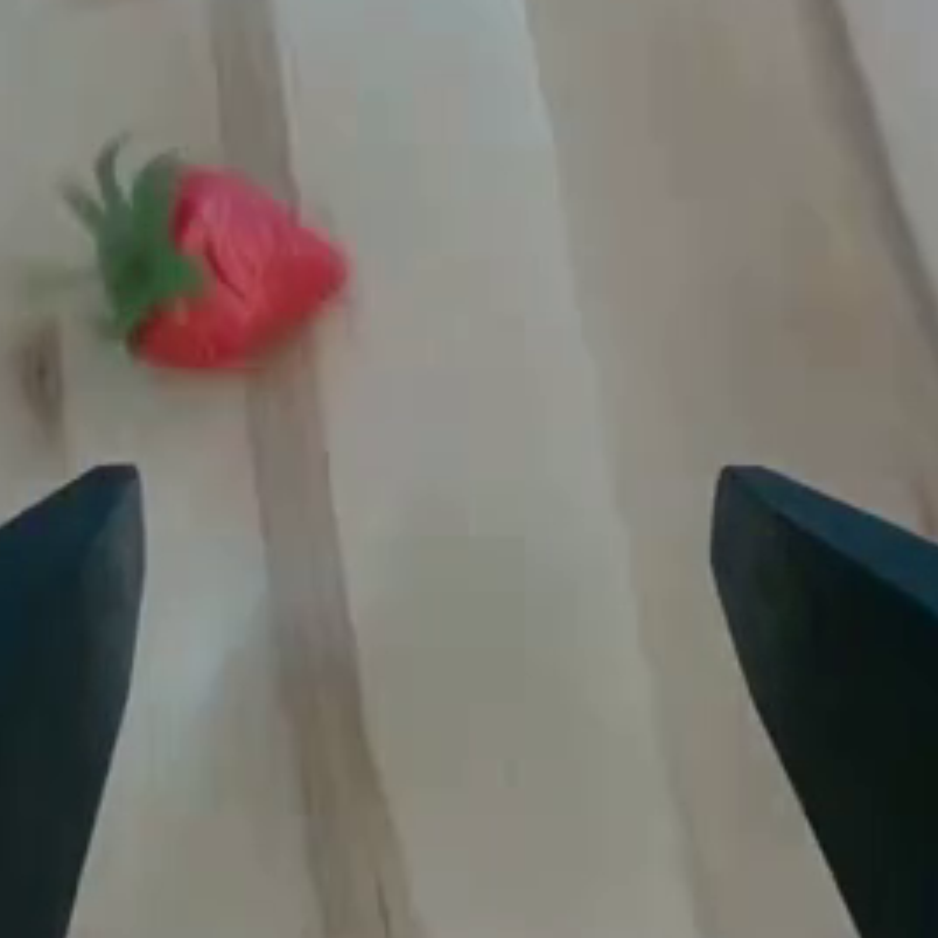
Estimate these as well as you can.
- the strawberry near column 222, row 271 z-depth (inches): 7
